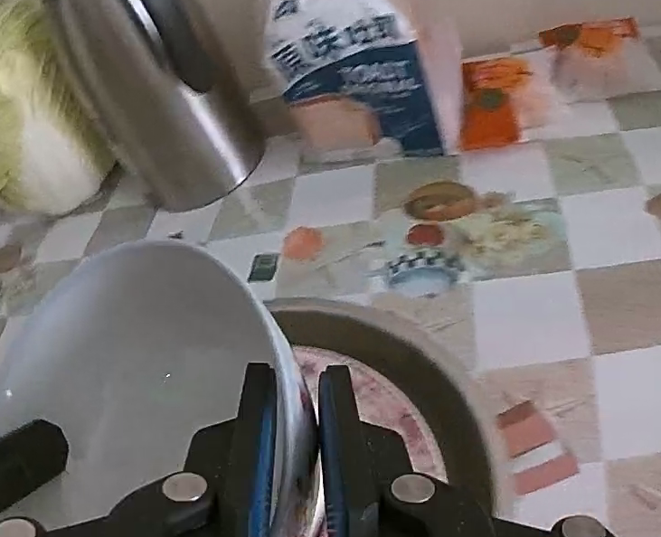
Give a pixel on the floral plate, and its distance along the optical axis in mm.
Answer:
(388, 410), 252 mm

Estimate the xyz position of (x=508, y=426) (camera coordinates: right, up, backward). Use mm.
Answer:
(96, -85, -278)

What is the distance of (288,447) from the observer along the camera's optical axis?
0.347ft

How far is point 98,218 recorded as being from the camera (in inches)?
19.59

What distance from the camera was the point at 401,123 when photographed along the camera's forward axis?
39.3 cm

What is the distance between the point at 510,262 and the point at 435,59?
0.478 ft

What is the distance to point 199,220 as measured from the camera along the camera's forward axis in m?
0.45

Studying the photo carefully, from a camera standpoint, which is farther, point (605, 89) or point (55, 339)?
point (605, 89)

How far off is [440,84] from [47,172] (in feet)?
1.13

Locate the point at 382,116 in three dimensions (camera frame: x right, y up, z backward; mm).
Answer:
(38, 110, -390)

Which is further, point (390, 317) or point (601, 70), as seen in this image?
point (601, 70)

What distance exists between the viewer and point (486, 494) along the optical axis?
8.16 inches

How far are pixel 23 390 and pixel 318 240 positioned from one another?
0.27 meters

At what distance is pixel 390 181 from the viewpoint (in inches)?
16.36

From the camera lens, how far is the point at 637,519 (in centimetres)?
22.5

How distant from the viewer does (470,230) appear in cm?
36.5

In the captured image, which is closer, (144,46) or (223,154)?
(144,46)

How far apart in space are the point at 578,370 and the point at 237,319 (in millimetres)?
218
